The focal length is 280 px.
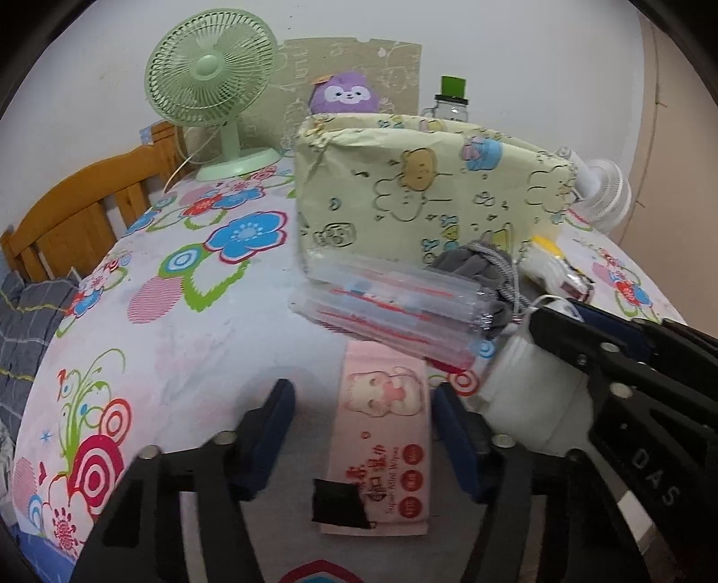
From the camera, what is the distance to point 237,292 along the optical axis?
17.7 cm

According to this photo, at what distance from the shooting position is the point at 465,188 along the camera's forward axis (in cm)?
14.0

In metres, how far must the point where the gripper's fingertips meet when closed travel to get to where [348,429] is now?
0.030

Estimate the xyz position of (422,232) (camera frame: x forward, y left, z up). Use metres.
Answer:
(0.159, -0.037, 0.049)

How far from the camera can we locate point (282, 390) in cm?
10.3

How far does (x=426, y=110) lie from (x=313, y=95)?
0.779 ft

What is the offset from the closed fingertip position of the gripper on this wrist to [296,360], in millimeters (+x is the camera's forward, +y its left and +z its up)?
(8, 33, 11)

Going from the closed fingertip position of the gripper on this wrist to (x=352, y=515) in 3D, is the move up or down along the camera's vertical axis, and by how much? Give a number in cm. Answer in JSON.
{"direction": "down", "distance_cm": 3.9}

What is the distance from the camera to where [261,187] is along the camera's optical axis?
0.339 m

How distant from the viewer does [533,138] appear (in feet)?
1.951

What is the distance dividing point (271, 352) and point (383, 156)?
4.59 inches

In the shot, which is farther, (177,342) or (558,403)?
(177,342)

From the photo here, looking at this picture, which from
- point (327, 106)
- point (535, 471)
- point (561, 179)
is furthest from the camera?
point (327, 106)

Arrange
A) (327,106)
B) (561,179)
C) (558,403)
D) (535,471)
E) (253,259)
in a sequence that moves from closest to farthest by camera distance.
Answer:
(535,471) < (558,403) < (561,179) < (253,259) < (327,106)

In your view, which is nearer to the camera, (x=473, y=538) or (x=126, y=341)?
(x=473, y=538)

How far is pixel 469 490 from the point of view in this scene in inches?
2.58

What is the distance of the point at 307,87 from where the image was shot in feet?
1.466

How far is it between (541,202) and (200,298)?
0.250m

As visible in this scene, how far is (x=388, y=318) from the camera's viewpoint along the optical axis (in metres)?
0.127

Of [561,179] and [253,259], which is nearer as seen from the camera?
[561,179]

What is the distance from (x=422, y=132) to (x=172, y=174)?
2.033ft

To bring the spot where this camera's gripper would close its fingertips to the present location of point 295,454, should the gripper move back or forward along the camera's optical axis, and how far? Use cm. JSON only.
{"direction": "back", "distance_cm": 2.8}

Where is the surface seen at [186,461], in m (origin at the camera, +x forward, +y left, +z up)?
(0.064, 0.054, -0.046)

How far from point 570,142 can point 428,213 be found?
0.962 metres

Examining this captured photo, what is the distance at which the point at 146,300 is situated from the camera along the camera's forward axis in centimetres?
17.1

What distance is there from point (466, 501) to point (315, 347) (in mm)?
105

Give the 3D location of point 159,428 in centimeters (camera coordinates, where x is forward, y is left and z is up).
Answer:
(10.3, 10.2, -5.8)
